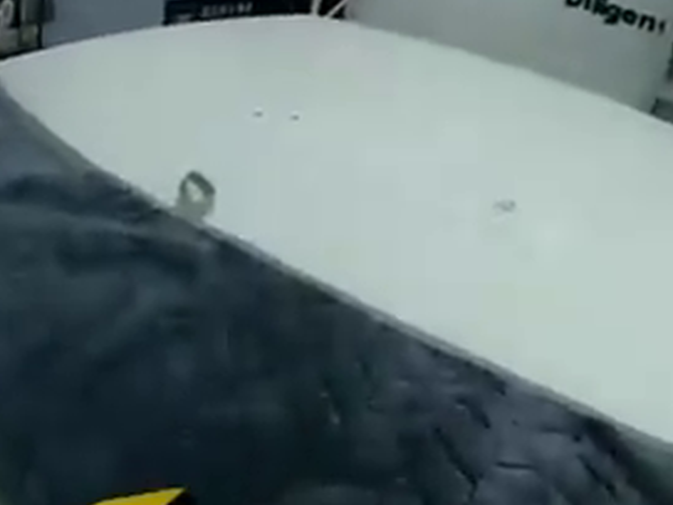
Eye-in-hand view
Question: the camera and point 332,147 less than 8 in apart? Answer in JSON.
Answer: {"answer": false}

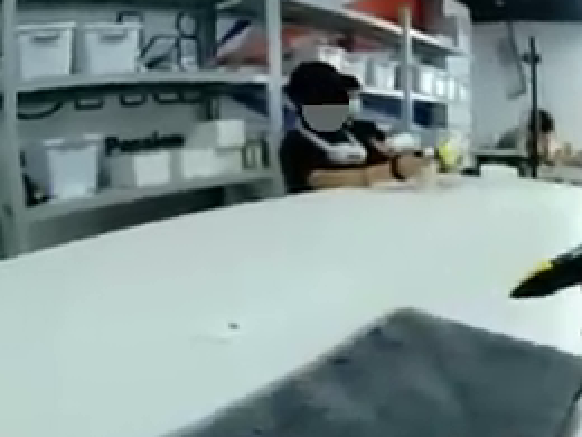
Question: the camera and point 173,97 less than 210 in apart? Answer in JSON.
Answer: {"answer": true}

